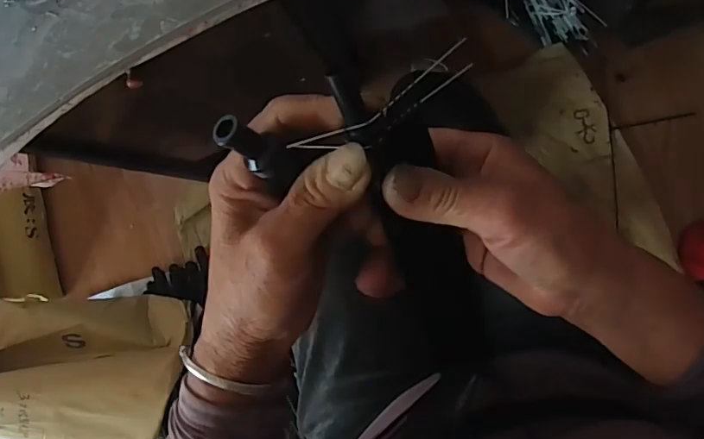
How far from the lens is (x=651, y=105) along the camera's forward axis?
102.8 centimetres

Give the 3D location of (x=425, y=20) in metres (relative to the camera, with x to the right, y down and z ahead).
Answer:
(0.159, -0.433, 1.084)

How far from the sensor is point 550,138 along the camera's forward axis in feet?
3.446

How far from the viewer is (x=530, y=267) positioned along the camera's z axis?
21.9 centimetres

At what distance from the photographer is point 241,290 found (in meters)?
0.229

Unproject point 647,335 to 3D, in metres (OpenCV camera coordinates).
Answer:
(0.149, 0.052, 0.232)

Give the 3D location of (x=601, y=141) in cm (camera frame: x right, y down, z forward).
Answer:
(52.5, -18.1, 103.1)

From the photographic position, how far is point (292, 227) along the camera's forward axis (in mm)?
221

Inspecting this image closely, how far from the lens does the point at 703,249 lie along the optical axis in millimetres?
895

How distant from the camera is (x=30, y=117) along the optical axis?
0.358 metres

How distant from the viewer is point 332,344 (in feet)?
1.534

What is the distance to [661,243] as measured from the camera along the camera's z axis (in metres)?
0.987
